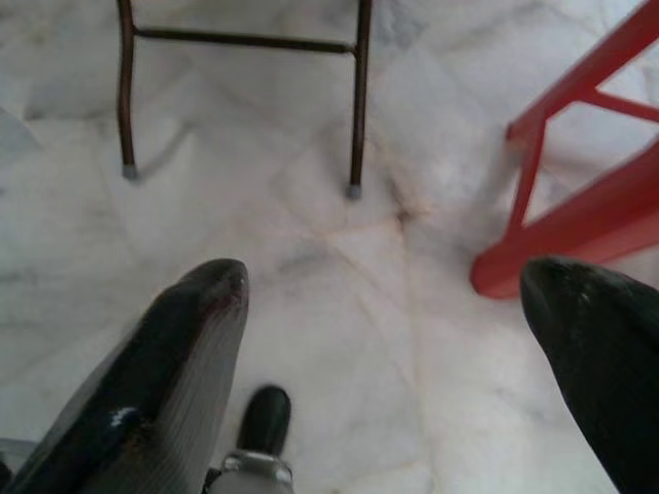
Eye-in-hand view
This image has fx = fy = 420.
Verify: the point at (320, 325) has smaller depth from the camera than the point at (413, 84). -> yes
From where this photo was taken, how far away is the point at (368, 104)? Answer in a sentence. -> It's roughly 79.4 cm from the lens.
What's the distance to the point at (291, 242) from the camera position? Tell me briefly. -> Close to 71.8 cm.
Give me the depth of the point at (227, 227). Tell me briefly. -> Depth: 73.1 cm.
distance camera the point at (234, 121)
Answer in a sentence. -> The depth is 80.9 cm.
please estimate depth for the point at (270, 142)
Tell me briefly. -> About 78.9 cm from the camera.
